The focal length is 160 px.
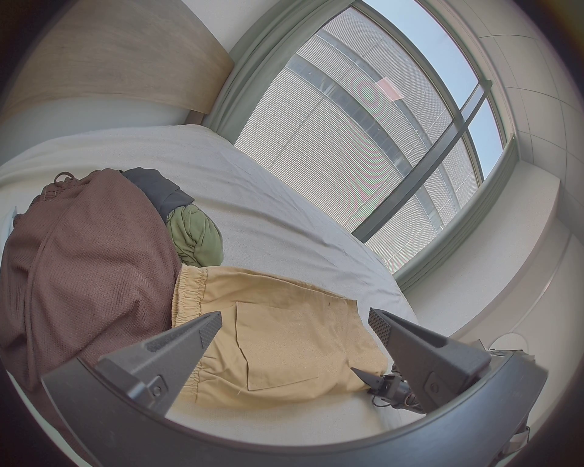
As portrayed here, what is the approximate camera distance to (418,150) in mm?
1095

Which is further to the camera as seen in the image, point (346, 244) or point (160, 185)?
point (346, 244)

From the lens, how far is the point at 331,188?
126.3 centimetres

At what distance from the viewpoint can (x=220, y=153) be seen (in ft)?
2.179

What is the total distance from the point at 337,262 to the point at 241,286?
501 millimetres

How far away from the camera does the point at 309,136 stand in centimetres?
104.3

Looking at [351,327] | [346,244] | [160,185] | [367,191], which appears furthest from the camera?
[367,191]

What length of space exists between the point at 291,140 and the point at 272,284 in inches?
43.54

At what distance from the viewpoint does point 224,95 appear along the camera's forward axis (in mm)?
747

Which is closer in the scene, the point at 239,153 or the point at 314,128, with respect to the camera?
the point at 239,153

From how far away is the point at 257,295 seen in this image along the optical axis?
9.26 inches

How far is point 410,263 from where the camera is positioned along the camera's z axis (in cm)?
147.9

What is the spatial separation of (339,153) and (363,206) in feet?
1.739

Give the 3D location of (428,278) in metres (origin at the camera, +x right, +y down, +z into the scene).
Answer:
(1.672, 0.536, 1.512)

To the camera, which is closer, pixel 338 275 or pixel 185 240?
pixel 185 240

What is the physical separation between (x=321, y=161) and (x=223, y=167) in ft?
2.661

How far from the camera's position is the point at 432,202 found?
125.8 centimetres

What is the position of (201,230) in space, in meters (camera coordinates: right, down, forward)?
(-0.152, -0.007, 0.243)

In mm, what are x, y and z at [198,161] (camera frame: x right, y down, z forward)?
(-329, -255, 473)

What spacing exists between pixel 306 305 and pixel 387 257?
5.288ft

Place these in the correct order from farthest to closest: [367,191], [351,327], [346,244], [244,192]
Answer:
[367,191] > [346,244] > [244,192] > [351,327]

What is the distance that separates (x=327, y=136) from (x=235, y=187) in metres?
0.895

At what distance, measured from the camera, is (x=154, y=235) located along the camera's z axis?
0.176 metres
